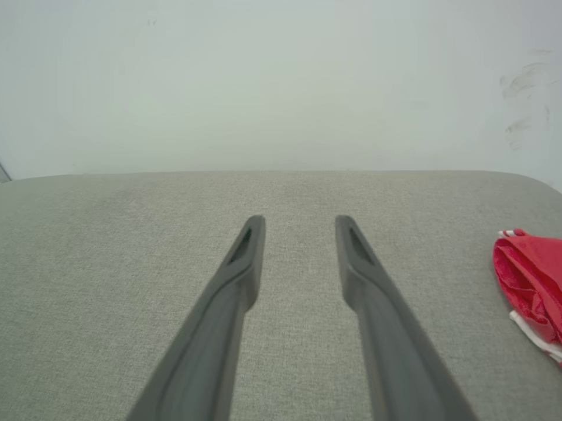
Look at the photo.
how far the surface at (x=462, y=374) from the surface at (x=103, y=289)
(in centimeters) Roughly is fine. Approximately 34cm.
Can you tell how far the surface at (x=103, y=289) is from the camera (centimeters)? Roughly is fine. It's roughly 31cm from the lens.
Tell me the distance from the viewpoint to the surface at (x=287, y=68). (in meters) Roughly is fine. The surface at (x=287, y=68) sits about 0.59m away.
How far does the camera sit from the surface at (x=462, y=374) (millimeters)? Depth: 205mm.
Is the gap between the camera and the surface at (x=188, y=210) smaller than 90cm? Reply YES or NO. YES
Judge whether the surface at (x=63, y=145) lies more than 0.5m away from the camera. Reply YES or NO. YES
